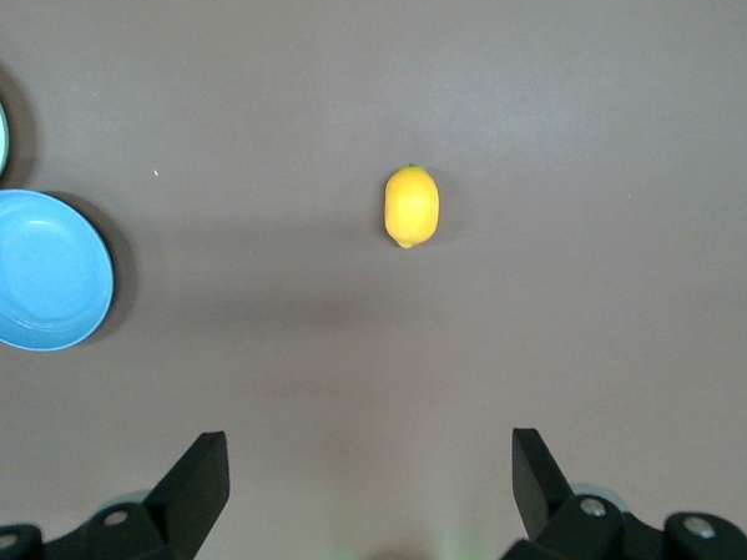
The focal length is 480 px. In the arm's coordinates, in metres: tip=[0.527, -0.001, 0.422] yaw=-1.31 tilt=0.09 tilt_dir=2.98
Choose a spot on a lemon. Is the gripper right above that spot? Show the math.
Lemon: at (412, 191)
Spot straight below the gripper: (401, 246)
Error right in the image ≈ 0.013 m
Error up in the image ≈ 0.063 m
Image right, in the arm's axes = (cos(yaw), sin(yaw)) = (cos(-1.31), sin(-1.31)) = (0.258, -0.966)
Image up, in the arm's axes = (-sin(yaw), cos(yaw)) = (0.966, 0.258)
Move = error right · image right + error up · image up = 0.013 · (0.258, -0.966) + 0.063 · (0.966, 0.258) = (0.064, 0.004) m
Target = tip + move = (0.527, -0.001) + (0.064, 0.004) = (0.591, 0.003) m
Length of the move = √(0.064² + 0.004²) = 0.064 m
Lined up (within 0.02 m)? 0.064 ≥ 0.02, so no
